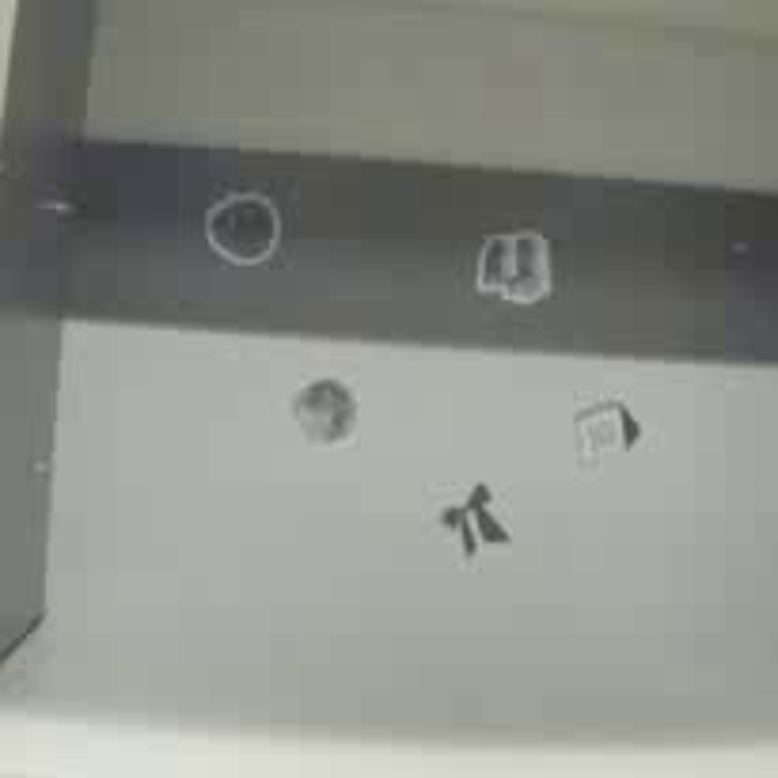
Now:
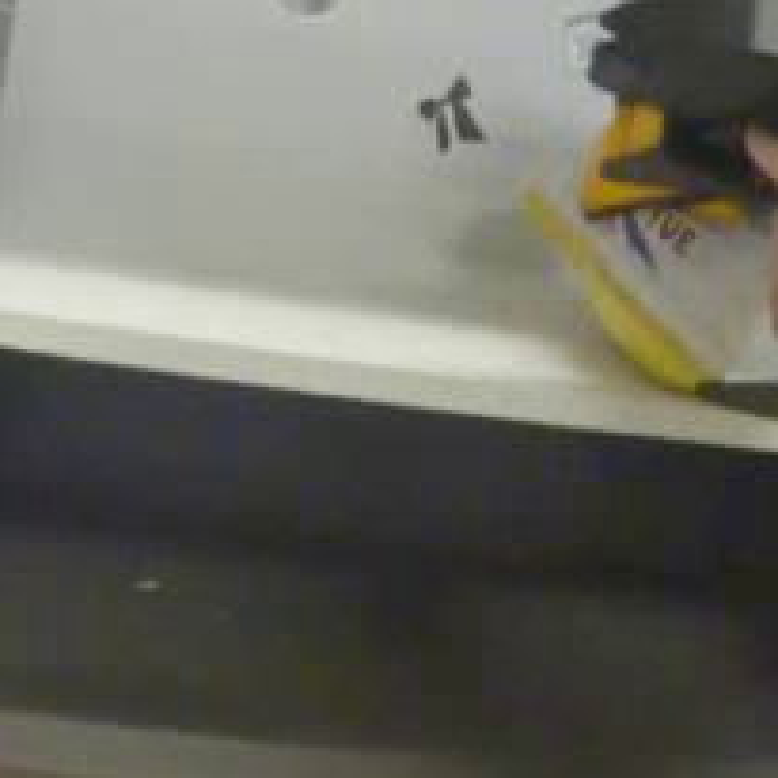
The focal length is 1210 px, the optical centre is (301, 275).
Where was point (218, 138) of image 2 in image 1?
[252, 552]
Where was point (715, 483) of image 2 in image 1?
out of view
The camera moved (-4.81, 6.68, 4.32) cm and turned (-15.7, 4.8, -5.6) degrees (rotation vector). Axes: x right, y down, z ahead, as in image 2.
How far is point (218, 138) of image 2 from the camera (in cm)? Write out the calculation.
Same point in image 1: (252, 552)
Lens distortion: too large to triangulate
Estimated depth ~ 63.1 cm
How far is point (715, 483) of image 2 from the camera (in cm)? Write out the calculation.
Same point in image 1: out of view, so can't triangulate
Estimated depth ~ 70.4 cm
